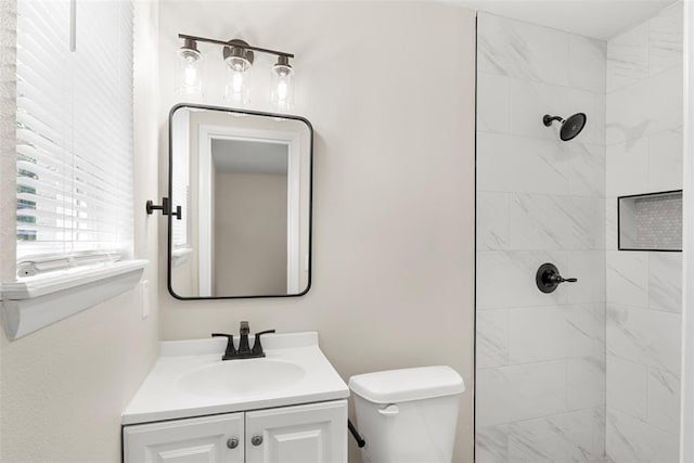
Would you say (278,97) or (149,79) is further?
(278,97)

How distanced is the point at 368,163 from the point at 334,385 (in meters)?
1.00

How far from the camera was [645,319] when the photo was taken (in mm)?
2037

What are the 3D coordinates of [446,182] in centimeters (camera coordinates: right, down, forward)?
(50, -24, 195)

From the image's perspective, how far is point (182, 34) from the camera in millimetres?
1607

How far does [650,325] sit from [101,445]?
7.90 ft

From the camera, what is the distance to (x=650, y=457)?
2.01 m

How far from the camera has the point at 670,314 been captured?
1923mm

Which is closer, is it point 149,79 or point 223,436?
point 223,436

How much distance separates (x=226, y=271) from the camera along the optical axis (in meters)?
1.64

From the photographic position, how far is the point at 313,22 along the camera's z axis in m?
1.76

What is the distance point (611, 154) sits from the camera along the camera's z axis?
2242 mm

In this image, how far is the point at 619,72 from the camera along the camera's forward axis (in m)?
2.21

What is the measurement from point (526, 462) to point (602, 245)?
4.17ft

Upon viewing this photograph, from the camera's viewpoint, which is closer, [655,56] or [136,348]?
[136,348]

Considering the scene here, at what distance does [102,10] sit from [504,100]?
1.83 meters

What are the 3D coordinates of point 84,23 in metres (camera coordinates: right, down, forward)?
(-0.52, -0.41, 0.76)

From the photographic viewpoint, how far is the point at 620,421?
216cm

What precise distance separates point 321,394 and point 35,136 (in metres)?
1.00

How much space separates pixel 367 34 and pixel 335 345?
146 cm

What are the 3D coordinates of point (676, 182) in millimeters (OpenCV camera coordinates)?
(1629, -241, 1926)

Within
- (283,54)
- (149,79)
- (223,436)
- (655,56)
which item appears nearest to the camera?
(223,436)

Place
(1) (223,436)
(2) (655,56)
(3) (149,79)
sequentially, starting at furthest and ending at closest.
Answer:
1. (2) (655,56)
2. (3) (149,79)
3. (1) (223,436)
